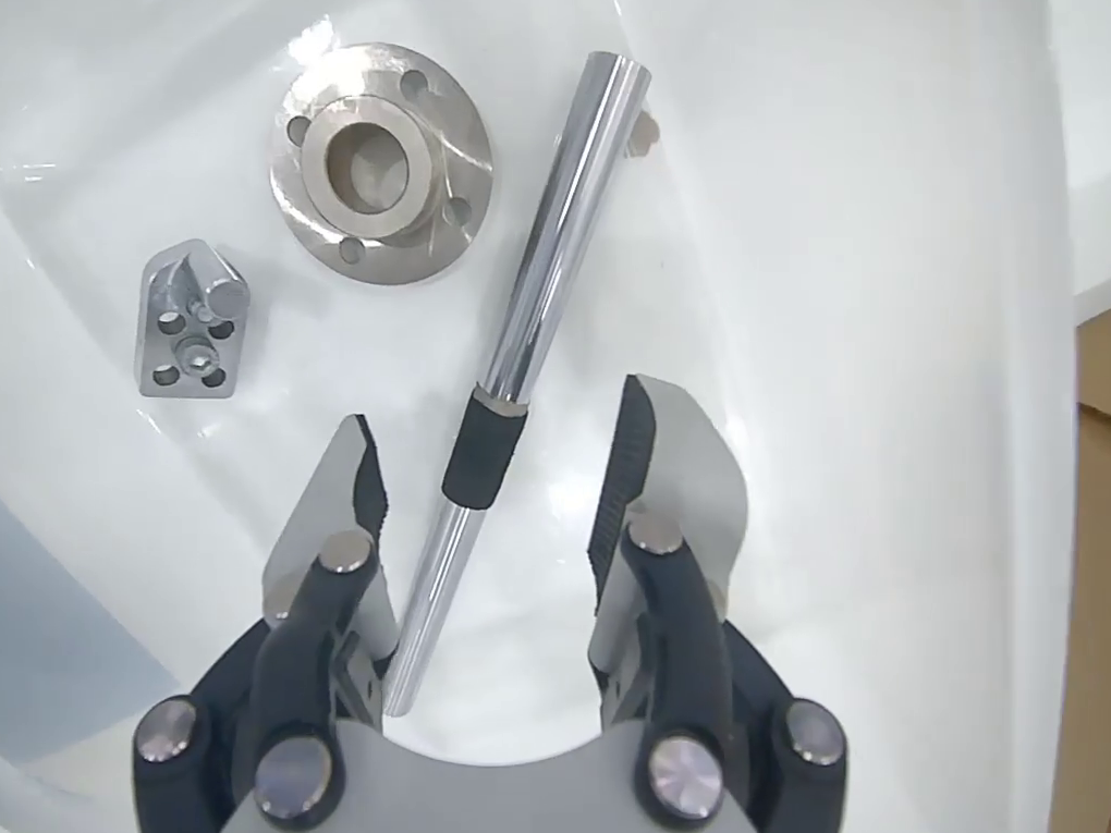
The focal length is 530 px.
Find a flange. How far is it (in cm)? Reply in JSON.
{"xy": [382, 152], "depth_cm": 13.9}
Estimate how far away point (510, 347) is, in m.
0.147
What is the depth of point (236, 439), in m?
0.174
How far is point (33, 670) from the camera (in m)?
0.210
